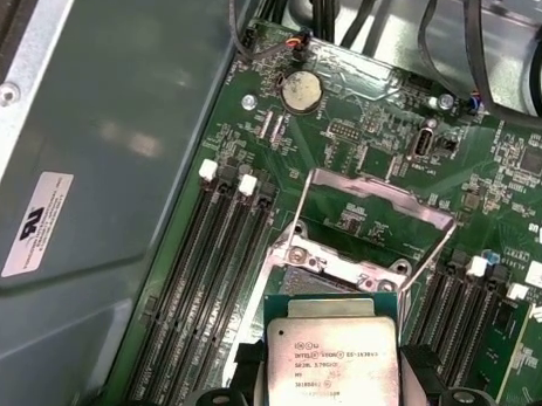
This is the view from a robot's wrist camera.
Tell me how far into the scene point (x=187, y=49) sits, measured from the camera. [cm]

That's 18.6 cm.

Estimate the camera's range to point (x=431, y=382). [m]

Roughly 0.123 m from the viewpoint.

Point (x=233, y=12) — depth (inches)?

About 8.0 in.

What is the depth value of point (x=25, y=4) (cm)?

The depth is 9.3 cm.

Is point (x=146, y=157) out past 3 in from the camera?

yes

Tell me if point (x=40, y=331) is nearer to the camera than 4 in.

no

